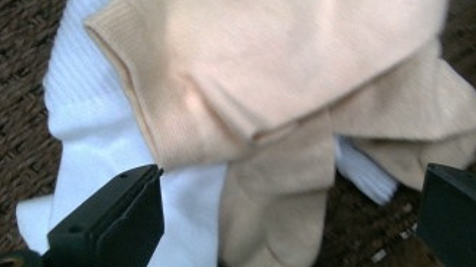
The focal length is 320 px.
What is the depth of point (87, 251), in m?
0.062
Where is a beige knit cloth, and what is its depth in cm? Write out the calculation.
Pixel: (269, 68)
Opposite edges: (156, 161), (444, 12)
Size in pixels = sqrt((444 - 156)^2 + (161 - 12)^2) = 324 px
Physical size: about 13.8 cm
Distance from the camera = focal length * physical size / size in pixels = 320 * 13.8 / 324 = 13.6 cm
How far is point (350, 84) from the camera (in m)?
0.134
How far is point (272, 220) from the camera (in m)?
0.164
